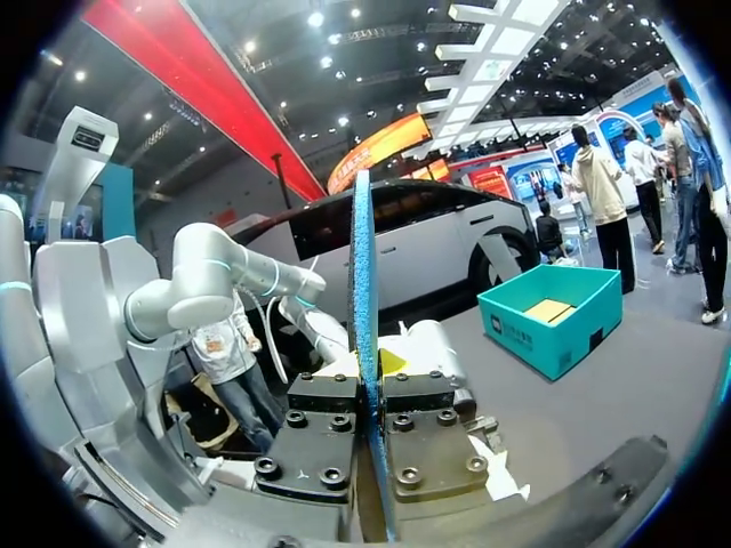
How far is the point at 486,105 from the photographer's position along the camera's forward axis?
6.204 meters

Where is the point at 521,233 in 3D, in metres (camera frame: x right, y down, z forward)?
(1.928, -0.376, 2.666)

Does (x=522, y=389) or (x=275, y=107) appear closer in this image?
(x=522, y=389)

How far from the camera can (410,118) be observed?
6374 mm

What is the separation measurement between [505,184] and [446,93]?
11.171 ft

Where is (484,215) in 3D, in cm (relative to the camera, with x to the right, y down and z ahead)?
(136.6, -57.1, 264.7)

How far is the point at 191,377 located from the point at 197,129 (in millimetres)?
5811

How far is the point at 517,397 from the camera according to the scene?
1.252ft

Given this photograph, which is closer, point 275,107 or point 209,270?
point 209,270

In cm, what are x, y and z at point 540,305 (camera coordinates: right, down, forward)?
(60.6, 15.2, 70.1)

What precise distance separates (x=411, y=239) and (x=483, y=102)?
6.772 m

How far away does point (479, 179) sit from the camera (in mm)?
6486

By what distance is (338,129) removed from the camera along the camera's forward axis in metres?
6.460

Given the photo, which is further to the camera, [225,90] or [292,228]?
[225,90]

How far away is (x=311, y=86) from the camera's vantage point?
15.605 feet

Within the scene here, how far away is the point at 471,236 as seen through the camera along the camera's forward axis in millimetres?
2658

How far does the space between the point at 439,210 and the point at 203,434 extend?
3144mm

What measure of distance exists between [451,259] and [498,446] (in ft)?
8.341

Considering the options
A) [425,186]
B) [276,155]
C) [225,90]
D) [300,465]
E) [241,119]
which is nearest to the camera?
[300,465]

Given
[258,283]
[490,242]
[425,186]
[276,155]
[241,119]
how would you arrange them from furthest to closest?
[276,155] > [241,119] > [425,186] > [490,242] > [258,283]

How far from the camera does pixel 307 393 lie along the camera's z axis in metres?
0.076

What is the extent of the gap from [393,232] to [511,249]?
5.067ft

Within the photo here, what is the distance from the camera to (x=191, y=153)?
15.690 feet
